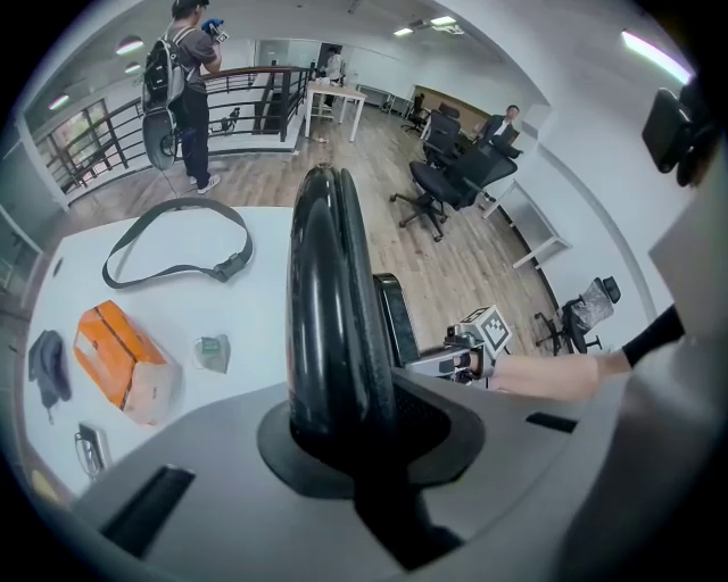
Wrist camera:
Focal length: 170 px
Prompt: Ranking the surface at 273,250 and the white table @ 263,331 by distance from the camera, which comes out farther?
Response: The surface at 273,250 is deeper.

